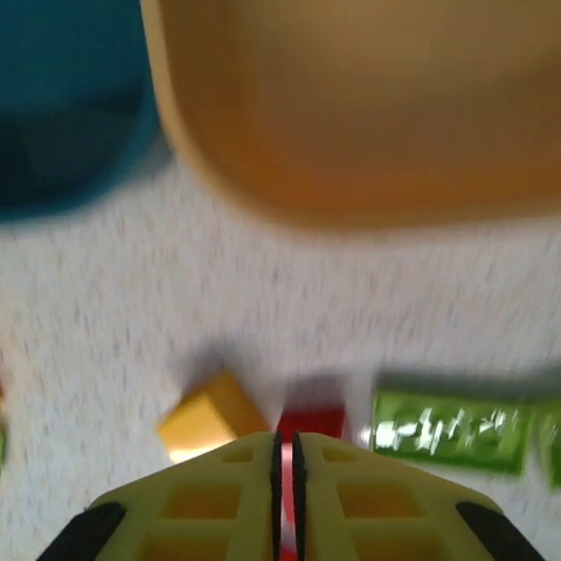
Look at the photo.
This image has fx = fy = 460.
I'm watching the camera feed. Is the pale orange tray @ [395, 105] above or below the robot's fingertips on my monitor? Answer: Above
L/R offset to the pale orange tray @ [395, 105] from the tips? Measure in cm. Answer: Right: 4.3 centimeters
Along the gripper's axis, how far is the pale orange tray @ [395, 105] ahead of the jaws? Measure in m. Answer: 0.123 meters
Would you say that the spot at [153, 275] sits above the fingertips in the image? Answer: Yes
